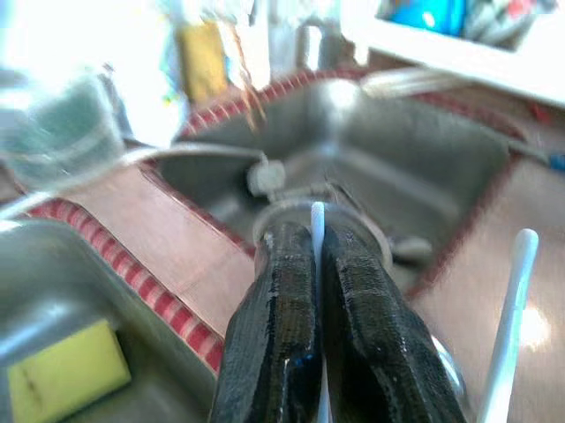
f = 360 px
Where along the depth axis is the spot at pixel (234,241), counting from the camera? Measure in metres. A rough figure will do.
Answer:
0.31 m.
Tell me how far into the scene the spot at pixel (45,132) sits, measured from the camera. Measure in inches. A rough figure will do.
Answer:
I'd say 12 in.
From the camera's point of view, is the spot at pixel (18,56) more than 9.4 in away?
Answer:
Yes.
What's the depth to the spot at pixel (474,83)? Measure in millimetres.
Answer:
It's 545 mm away.
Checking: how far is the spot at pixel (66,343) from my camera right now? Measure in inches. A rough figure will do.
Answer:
About 14 in from the camera.
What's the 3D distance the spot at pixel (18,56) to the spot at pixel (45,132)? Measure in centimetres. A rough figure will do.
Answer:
It's about 11 cm.
